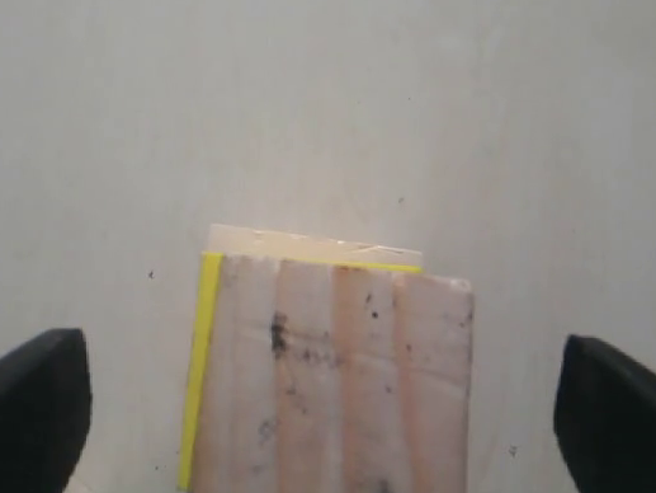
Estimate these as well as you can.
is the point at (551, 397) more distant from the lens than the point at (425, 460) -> Yes
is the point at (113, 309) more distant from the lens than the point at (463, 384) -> Yes
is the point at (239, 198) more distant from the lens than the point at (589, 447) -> Yes
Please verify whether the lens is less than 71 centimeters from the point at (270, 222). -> Yes
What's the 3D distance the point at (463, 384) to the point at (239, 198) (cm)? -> 20.8 centimeters
